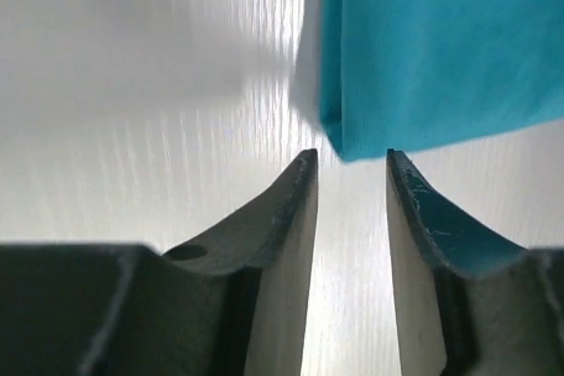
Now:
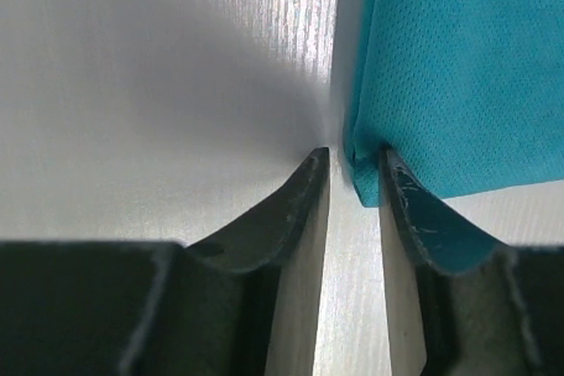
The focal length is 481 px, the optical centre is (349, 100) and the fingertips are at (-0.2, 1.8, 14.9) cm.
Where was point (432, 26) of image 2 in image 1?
[387, 0]
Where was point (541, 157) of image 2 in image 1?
[493, 108]
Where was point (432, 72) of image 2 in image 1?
[390, 40]
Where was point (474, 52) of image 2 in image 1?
[425, 20]
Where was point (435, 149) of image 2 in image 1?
[400, 107]
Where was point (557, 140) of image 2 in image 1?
[506, 92]
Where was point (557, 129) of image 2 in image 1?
[505, 82]
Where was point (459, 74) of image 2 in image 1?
[414, 41]
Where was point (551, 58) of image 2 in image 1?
[492, 20]
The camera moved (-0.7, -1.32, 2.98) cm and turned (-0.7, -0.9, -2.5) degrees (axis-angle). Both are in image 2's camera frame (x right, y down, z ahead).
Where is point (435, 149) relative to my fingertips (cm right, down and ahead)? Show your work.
Same point in image 1: (400, 107)
Lens distortion: small
Without the rotation = (400, 107) rotated by (0.7, 0.9, 2.5) degrees = (407, 104)
Parallax in y = 104 − 149 = -45 px
Pixels from centre = 104 − 100 = 4 px
Depth = (focal length × move down − pixels from centre × move ahead) / parallax = (481 × (-1.32) − 4 × 2.98) / (-45) = (-634.92 − 11.92) / (-45) = -646.84 / (-45) = 14.4 cm
Right of the camera = (x − centre x) × depth / focal length = (435 − 349) × 14.4 / 481 = 2.6 cm
Down from the camera = (y − centre y) × depth / focal length = (149 − 100) × 14.4 / 481 = 1.5 cm
From the fingertips = (right, down, depth) − fingertips = (2.6, 1.5, 14.4) − (-0.2, 1.8, 14.9) = (2.8, -0.3, -0.5) cm
Between the fingers? maybe
